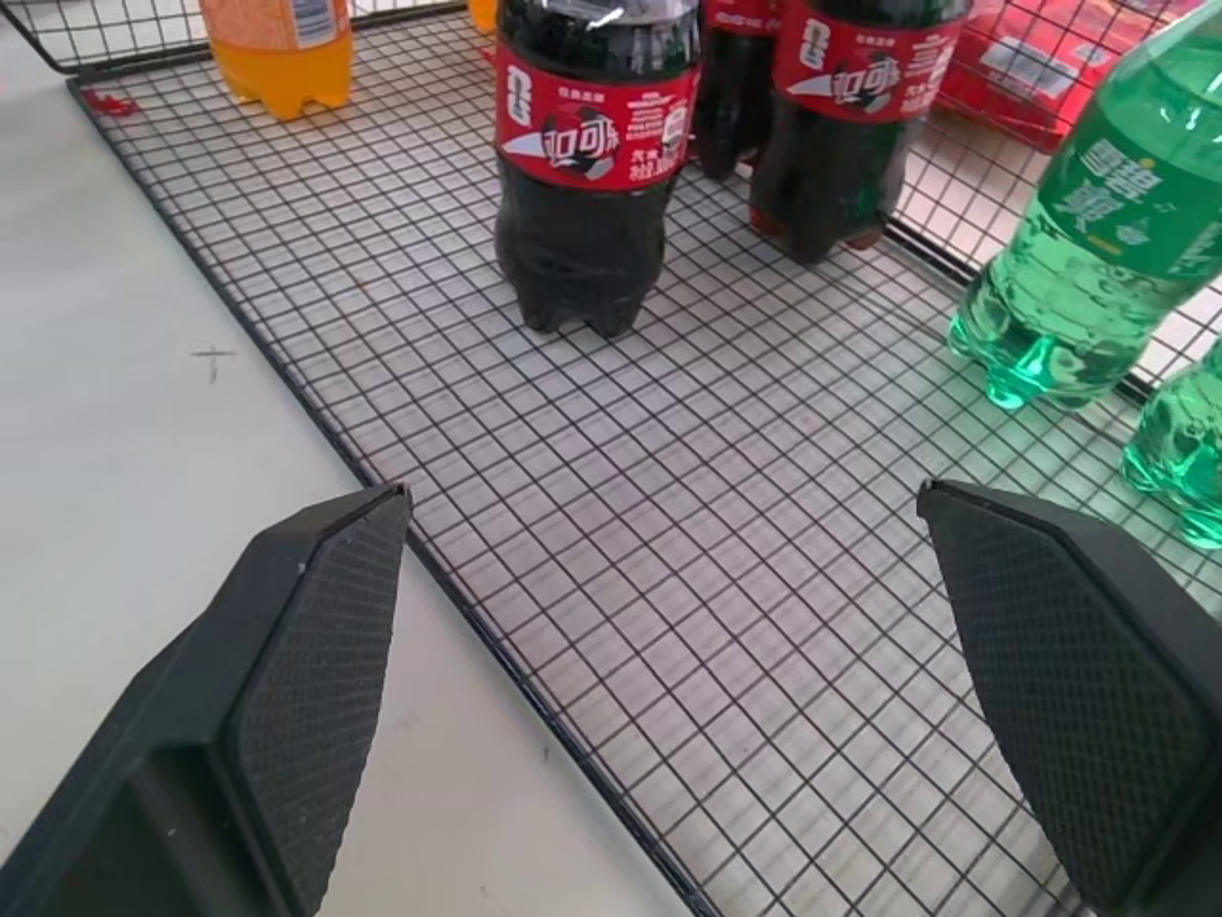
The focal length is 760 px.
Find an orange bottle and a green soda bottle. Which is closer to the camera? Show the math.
Orange bottle: at (281, 52), depth ≈ 32.9 cm
Green soda bottle: at (1117, 239), depth ≈ 22.4 cm
Depths: 22.4 < 32.9
Closer to the camera: green soda bottle
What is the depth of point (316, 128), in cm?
36.1
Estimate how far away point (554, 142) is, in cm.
22.3
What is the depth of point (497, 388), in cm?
26.6
